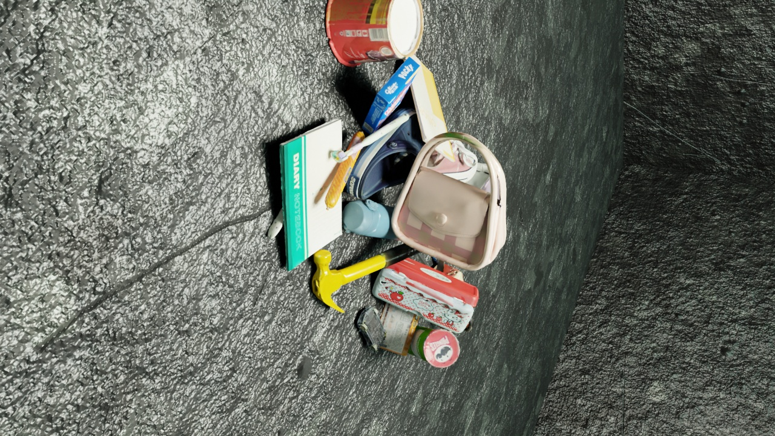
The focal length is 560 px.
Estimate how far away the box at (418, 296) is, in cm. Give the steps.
Edge pixels: (378, 273), (472, 315)
Physical size parallel to the image plane ≈ 20.7 cm
Size in the image = sqrt((472 - 378)^2 + (315 - 273)^2) = 103 px
Distance from the camera = focal length * physical size / size in the image = 560 * 20.7 / 103 = 112.5 cm
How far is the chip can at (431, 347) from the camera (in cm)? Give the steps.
Edge pixels: (409, 347), (460, 347)
Physical size parallel to the image plane ≈ 10.6 cm
Size in the image = 460 - 409 = 51 px
Distance from the camera = focal length * physical size / size in the image = 560 * 10.6 / 51 = 116.4 cm
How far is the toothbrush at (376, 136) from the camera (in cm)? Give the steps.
Edge pixels: (330, 157), (414, 113)
Physical size parallel to the image plane ≈ 15.8 cm
Size in the image = sqrt((414 - 330)^2 + (157 - 113)^2) = 95 px
Distance from the camera = focal length * physical size / size in the image = 560 * 15.8 / 95 = 93.1 cm
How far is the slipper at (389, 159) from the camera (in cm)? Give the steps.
Edge pixels: (411, 109), (366, 199)
Physical size parallel to the image plane ≈ 18.2 cm
Size in the image = sqrt((411 - 366)^2 + (199 - 109)^2) = 101 px
Distance from the camera = focal length * physical size / size in the image = 560 * 18.2 / 101 = 100.9 cm
